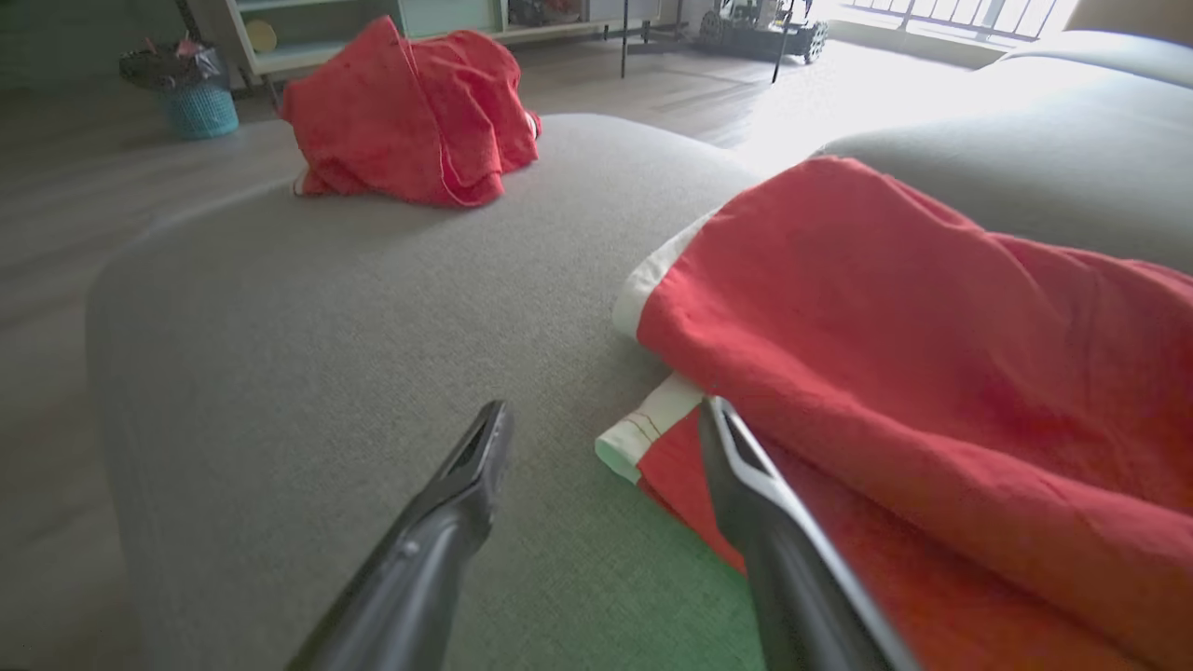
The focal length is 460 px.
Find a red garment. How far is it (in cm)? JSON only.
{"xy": [404, 115], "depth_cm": 30.7}
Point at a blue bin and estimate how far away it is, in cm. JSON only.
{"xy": [197, 105], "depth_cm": 138.7}
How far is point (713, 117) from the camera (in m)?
1.710
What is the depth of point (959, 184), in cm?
44.7
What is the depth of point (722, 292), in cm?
19.3
